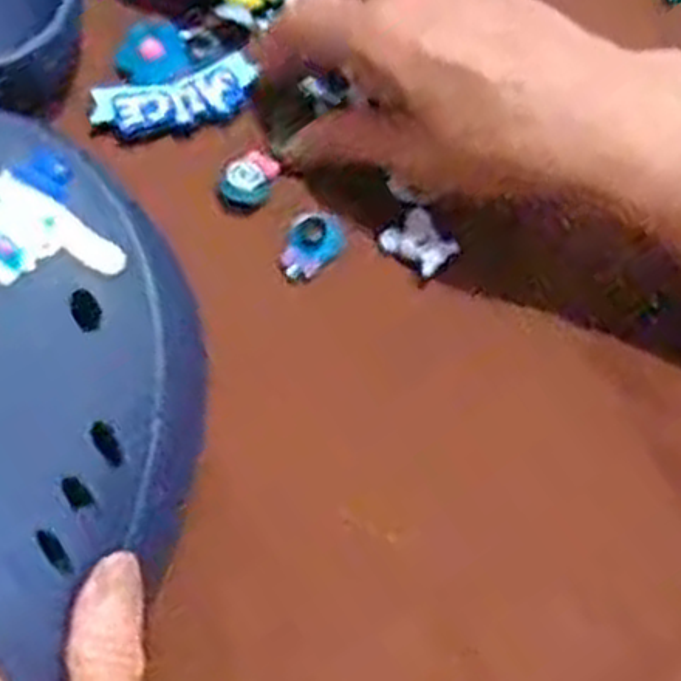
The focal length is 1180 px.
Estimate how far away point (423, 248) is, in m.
0.407
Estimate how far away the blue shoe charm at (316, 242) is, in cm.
41.4
